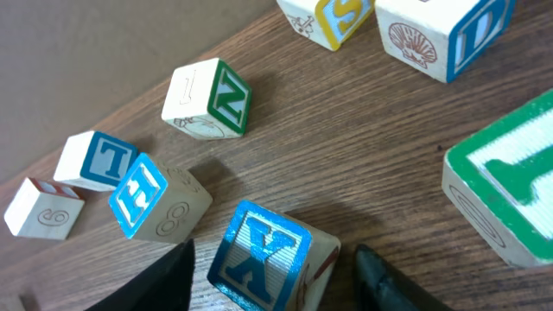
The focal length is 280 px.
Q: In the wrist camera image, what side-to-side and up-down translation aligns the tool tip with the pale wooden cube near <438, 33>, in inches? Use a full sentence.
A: Aiming the tool tip at the pale wooden cube near <438, 33> without moving forward requires 2.0 inches right and 2.7 inches up.
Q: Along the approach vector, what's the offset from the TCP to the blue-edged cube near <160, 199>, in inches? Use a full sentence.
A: Ignoring sideways offset, the blue-edged cube near <160, 199> is ahead of the fingertips along the gripper's pointing direction by 1.1 inches.
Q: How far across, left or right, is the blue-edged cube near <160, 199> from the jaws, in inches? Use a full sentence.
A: The left/right displacement of the blue-edged cube near <160, 199> relative to the tool tip is 1.9 inches left.
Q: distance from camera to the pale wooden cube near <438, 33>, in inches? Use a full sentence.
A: The pale wooden cube near <438, 33> appears at a camera distance of 3.4 inches.
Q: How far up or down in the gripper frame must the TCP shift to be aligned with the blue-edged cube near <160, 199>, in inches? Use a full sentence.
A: In the wrist camera image, the vertical offset of the blue-edged cube near <160, 199> from the gripper's pointing line is 0.2 inches up.
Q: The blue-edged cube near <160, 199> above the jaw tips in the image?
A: Yes.
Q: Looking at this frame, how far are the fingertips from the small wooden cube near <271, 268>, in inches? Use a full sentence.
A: Measured from the fingertips, the small wooden cube near <271, 268> is 0.5 inches away.
